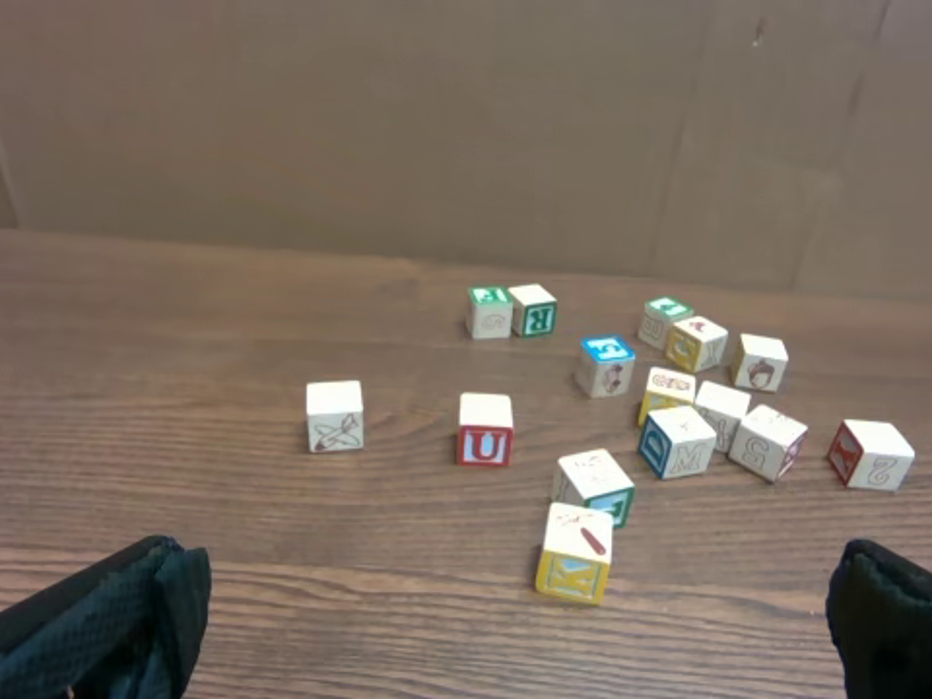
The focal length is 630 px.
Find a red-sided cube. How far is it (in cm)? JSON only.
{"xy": [484, 432], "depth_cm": 34.6}
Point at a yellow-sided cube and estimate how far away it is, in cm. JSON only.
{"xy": [575, 554], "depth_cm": 27.1}
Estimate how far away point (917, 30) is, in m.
0.513
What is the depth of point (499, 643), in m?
0.264
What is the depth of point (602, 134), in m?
0.559
